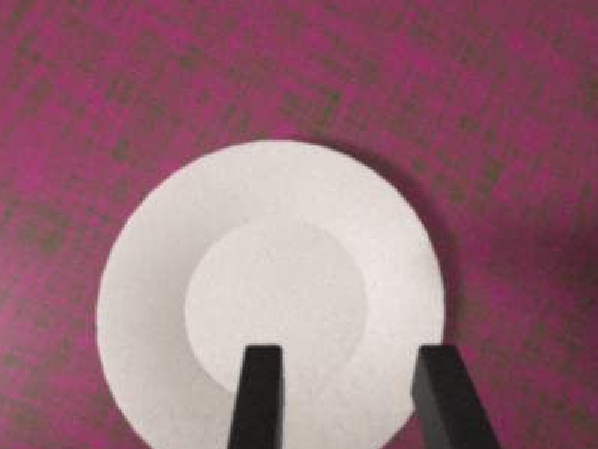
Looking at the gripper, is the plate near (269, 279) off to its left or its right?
left
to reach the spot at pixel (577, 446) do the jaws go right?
yes
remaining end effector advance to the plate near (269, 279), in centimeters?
9.1 cm
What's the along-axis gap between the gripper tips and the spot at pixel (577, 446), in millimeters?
71 mm
